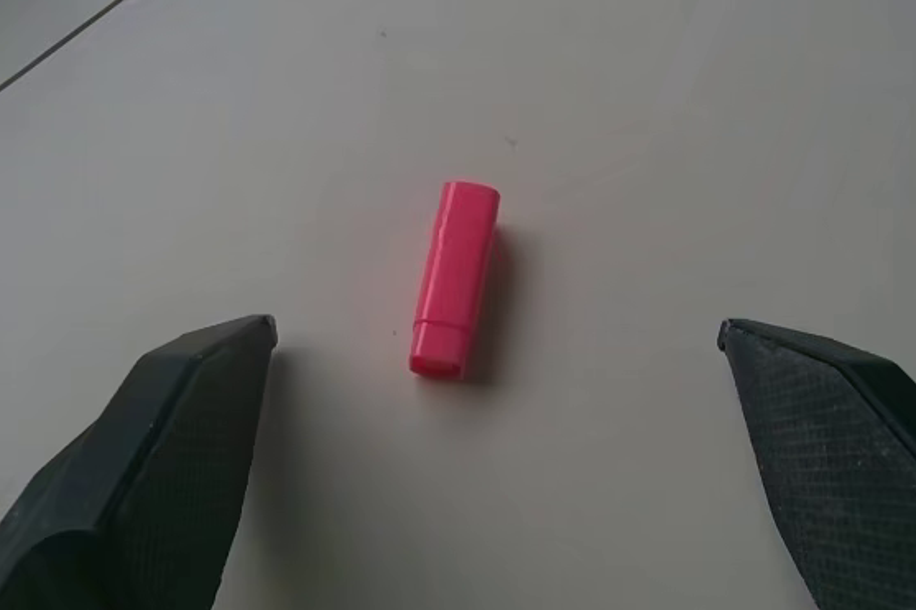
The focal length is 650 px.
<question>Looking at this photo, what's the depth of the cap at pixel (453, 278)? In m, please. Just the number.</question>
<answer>0.100</answer>
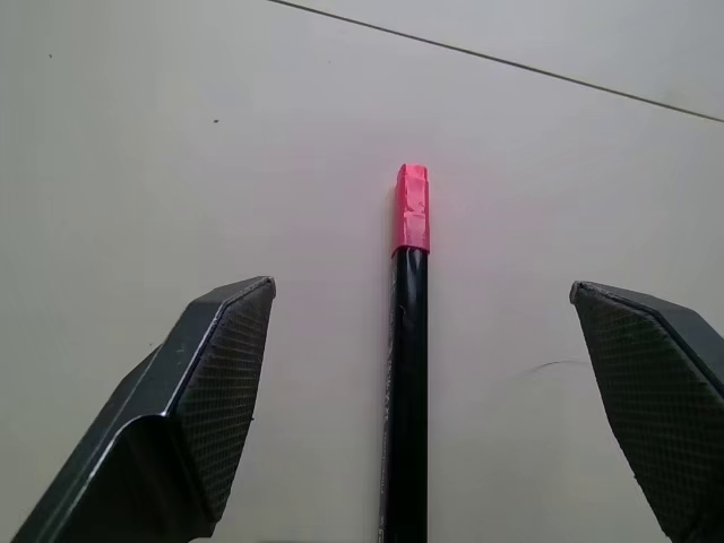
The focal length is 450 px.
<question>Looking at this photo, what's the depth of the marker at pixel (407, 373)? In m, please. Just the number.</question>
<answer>0.116</answer>
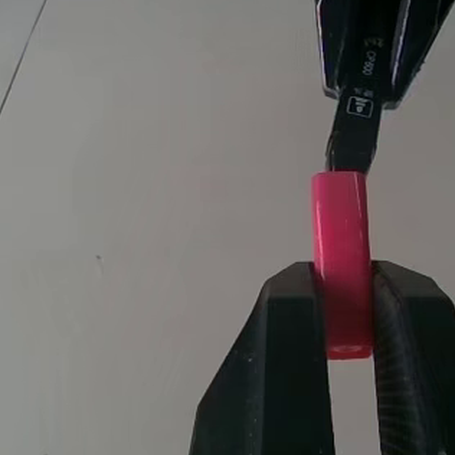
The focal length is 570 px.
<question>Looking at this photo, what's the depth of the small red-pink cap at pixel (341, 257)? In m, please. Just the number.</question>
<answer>0.095</answer>
